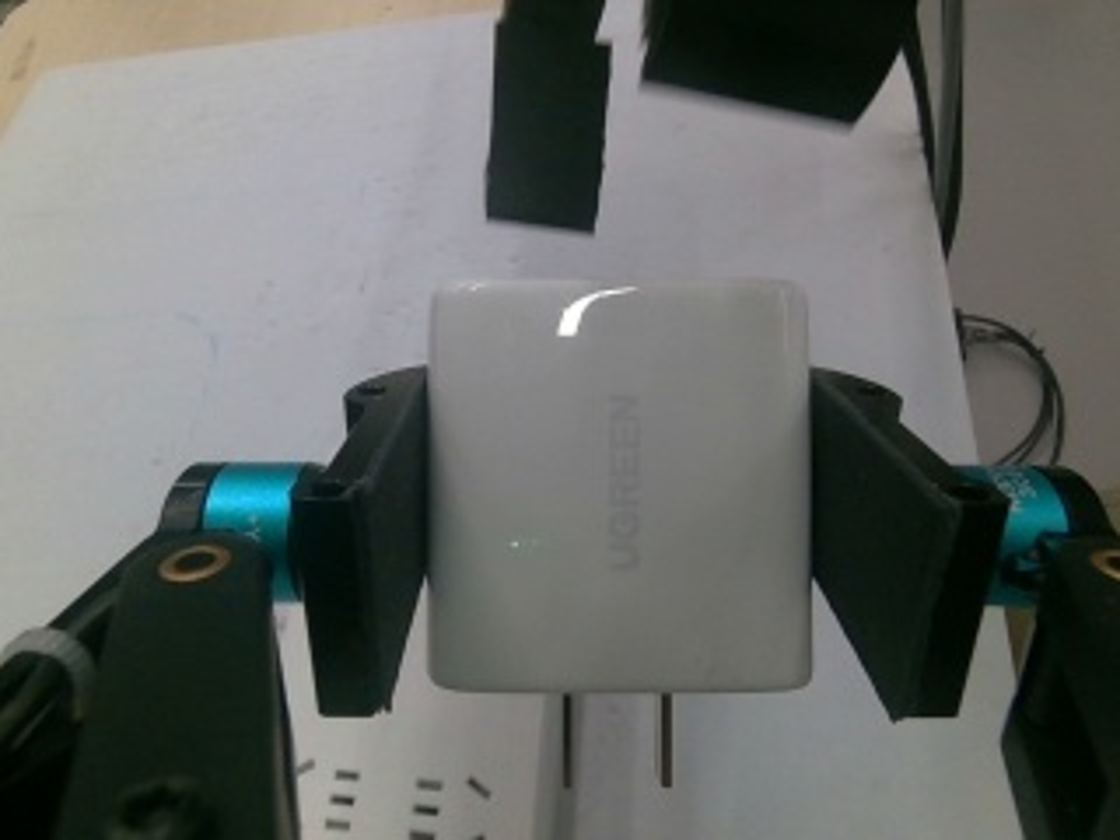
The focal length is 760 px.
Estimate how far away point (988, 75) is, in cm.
123.2
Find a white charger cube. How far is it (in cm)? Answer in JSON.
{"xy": [621, 393], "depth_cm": 9.5}
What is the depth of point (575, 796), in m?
0.227
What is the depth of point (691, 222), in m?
0.317
